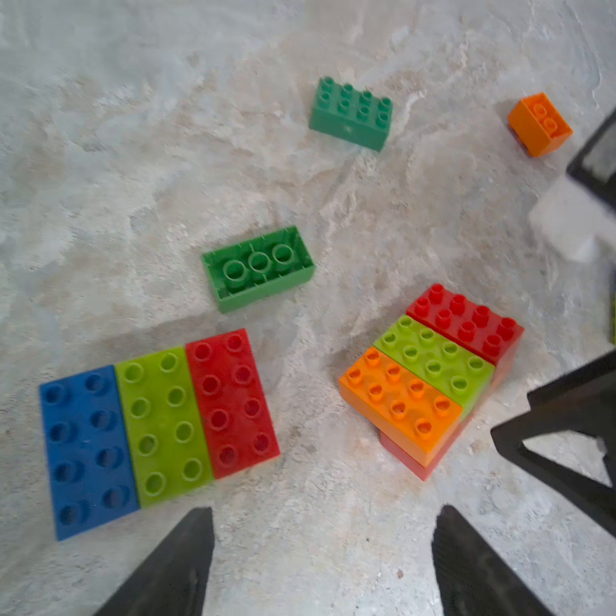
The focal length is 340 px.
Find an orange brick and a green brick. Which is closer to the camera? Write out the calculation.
Orange brick: at (410, 411), depth ~ 17.9 cm
Green brick: at (352, 116), depth ~ 26.6 cm
Compare the depths: 17.9 < 26.6
Closer to the camera: orange brick
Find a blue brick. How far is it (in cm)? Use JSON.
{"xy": [92, 482], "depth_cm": 14.3}
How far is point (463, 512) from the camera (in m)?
0.206
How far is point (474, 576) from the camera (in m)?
0.069
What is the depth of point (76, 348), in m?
0.194
